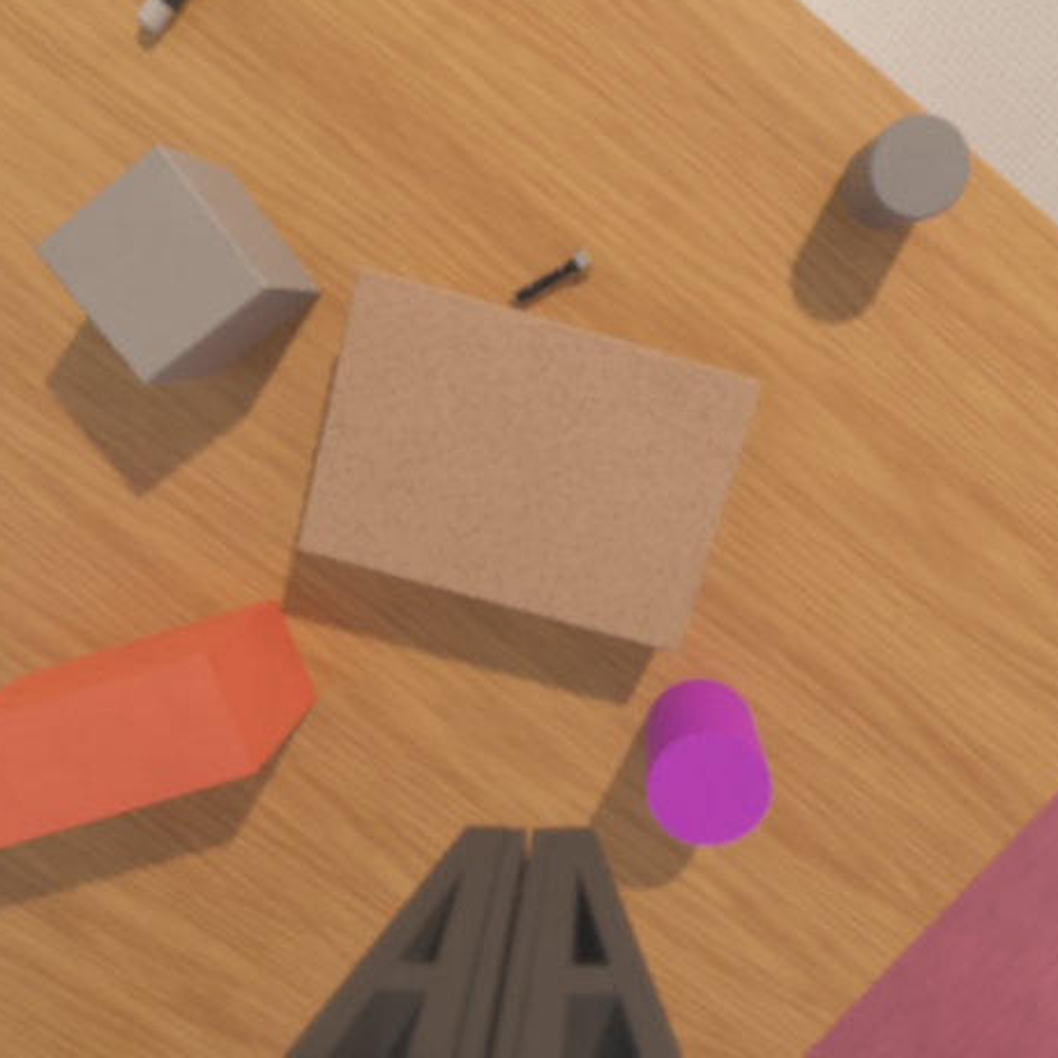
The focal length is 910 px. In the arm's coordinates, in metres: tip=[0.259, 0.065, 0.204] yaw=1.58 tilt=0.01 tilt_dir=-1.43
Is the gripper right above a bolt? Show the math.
Bolt: at (556, 275)
Spot straight below the gripper: (593, 519)
Gap right in the image: about -0.013 m
Gap up in the image: about 0.076 m
Image right, in the arm's axes = (cos(yaw), sin(yaw)) = (cos(1.58), sin(1.58)) = (-0.009, 1.000)
Image up, in the arm's axes = (-sin(yaw), cos(yaw)) = (-1.000, -0.009)
Move = gap right * image right + gap up * image up = -0.013 * (-0.009, 1.000) + 0.076 * (-1.000, -0.009) = (-0.076, -0.014) m
New position = tip + move = (0.259, 0.065) + (-0.076, -0.014) = (0.183, 0.051) m
Length of the move = sqrt((-0.076)^2 + (-0.014)^2) = 0.077 m
Lined up (within 0.02 m)? 0.077 >= 0.02, so no
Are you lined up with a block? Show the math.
Block: at (178, 268)
Spot straight below the gripper: (593, 519)
Gap right in the image: about -0.119 m
Gap up in the image: about 0.075 m
Image right, in the arm's axes = (cos(yaw), sin(yaw)) = (cos(1.58), sin(1.58)) = (-0.009, 1.000)
Image up, in the arm's axes = (-sin(yaw), cos(yaw)) = (-1.000, -0.009)
Move = gap right * image right + gap up * image up = -0.119 * (-0.009, 1.000) + 0.075 * (-1.000, -0.009) = (-0.074, -0.120) m
New position = tip + move = (0.259, 0.065) + (-0.074, -0.120) = (0.185, -0.055) m
Length of the move = sqrt((-0.074)^2 + (-0.120)^2) = 0.141 m
Lined up (within 0.02 m)? 0.141 >= 0.02, so no
